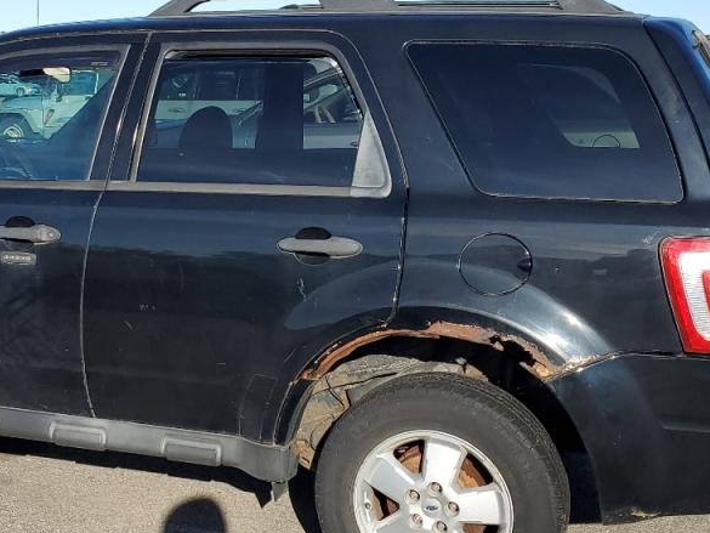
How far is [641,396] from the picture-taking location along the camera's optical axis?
11.7 feet

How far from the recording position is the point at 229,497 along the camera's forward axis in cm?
471

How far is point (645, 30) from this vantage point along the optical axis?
3709mm

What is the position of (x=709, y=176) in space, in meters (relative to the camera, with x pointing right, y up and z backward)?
(1.07, 0.27, -3.57)

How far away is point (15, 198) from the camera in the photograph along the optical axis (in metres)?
4.12

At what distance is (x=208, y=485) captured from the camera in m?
4.83

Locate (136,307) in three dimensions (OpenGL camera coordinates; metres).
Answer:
(-0.77, -0.15, -3.92)

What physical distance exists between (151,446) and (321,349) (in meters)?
0.78

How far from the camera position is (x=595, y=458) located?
364 centimetres

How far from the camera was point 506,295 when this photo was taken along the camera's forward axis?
360cm

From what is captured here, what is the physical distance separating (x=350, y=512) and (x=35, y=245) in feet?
4.86

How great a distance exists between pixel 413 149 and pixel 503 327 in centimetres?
66

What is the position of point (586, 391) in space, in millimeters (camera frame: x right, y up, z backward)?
(716, -391, -3578)

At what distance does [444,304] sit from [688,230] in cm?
76

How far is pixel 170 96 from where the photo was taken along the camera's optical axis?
4087 mm

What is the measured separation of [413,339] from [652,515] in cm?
95

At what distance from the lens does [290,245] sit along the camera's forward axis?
12.3ft

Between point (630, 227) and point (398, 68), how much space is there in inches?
36.8
